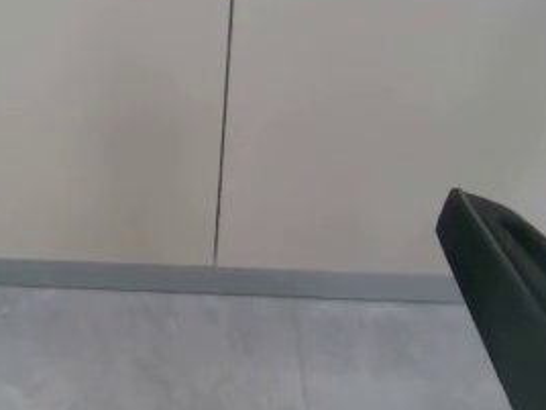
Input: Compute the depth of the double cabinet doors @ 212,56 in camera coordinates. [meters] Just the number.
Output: 0.681
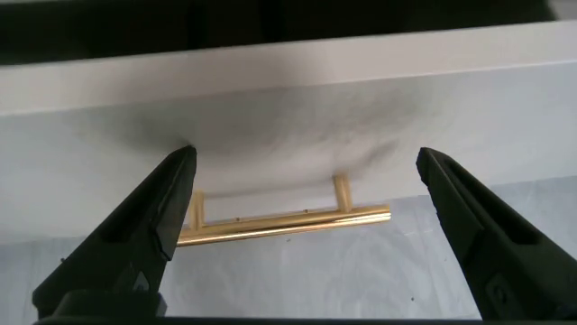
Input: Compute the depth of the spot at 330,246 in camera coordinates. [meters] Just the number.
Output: 0.427
